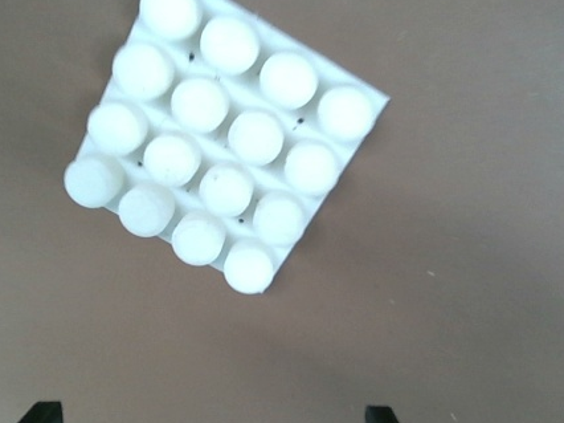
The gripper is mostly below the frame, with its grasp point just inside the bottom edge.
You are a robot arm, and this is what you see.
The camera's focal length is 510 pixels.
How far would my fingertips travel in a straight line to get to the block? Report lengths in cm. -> 15.2 cm, roughly.
